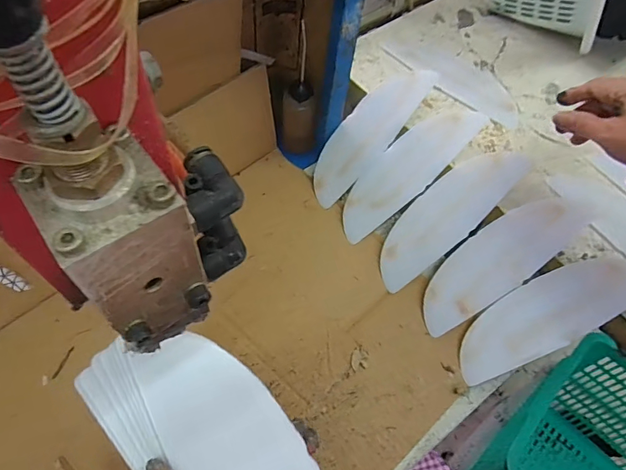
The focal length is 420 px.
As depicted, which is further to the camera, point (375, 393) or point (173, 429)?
point (375, 393)

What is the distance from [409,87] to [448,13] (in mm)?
223

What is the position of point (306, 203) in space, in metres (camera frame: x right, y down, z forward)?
(-0.011, -0.042, 0.576)

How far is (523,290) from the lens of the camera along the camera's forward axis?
0.491 m

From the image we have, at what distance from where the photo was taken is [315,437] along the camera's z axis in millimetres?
264

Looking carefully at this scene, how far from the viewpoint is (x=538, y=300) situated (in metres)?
0.487

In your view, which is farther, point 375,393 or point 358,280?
point 358,280

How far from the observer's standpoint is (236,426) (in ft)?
0.816

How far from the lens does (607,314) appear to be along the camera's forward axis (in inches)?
18.72

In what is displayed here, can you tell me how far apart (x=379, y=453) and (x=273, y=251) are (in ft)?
0.834

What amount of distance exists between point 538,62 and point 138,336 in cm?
72.4

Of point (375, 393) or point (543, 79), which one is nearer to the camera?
point (375, 393)

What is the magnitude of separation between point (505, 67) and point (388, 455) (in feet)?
1.850

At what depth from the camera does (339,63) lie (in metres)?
0.503

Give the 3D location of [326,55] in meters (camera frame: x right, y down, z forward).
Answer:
(0.014, -0.205, 0.502)

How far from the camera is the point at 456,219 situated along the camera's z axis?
1.735 feet

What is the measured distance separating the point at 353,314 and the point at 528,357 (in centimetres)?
19.0

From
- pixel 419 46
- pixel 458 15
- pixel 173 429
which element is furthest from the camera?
pixel 458 15

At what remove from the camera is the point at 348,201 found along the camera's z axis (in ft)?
1.861

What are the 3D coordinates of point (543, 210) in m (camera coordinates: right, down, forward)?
(0.262, -0.027, 0.512)

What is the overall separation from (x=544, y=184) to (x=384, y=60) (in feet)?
0.915

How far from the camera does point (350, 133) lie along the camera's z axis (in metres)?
0.588

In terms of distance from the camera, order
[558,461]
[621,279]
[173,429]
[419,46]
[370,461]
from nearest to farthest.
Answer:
[173,429] → [370,461] → [621,279] → [419,46] → [558,461]
